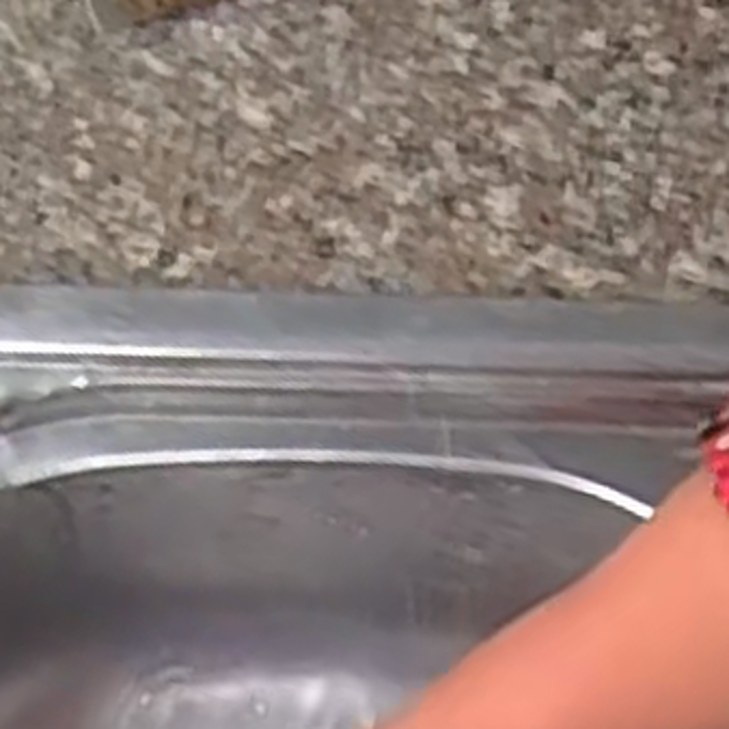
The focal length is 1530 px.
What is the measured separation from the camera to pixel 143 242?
0.416 m

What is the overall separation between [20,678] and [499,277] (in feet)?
0.684

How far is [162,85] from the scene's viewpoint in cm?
43.5

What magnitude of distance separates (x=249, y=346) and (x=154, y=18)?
0.109 m

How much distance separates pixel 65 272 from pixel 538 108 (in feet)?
0.463

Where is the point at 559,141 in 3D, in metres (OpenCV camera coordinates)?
(0.056, -0.064, 0.432)

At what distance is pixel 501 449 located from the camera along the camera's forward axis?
40.6 cm

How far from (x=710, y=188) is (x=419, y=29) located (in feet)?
0.318

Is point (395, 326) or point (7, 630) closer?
point (395, 326)

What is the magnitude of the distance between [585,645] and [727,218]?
0.139 m

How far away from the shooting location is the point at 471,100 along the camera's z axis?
1.433ft

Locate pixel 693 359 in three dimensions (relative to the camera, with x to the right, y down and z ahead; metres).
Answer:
(0.086, -0.002, 0.400)

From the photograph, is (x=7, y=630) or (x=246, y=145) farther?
(x=7, y=630)

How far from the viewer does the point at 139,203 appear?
0.421 m

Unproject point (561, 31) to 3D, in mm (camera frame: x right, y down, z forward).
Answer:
(59, -99, 447)

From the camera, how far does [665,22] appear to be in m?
0.448

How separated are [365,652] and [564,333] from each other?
0.155m

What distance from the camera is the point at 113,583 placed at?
48.9 centimetres

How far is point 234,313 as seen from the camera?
1.317 feet

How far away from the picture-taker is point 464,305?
0.407m
